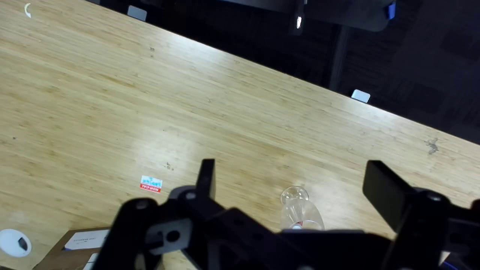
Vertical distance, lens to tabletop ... 23 inches
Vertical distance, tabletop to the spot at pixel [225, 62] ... 0 inches
